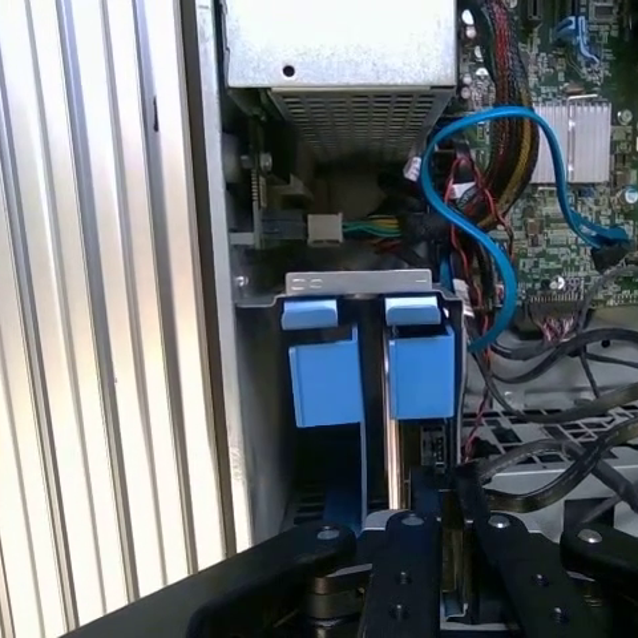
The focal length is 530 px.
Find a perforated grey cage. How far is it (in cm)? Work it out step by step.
Pixel: (356, 72)
Edge pixels: (226, 80), (455, 80)
Span in the image = 455 - 226 = 229 px
Real span ≈ 6.1 cm
Depth = focal length · real span / span in the image = 530 · 6.1 / 229 = 14.1 cm
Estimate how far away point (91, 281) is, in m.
0.301
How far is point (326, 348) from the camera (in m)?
0.162
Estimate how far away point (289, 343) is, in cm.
16.2
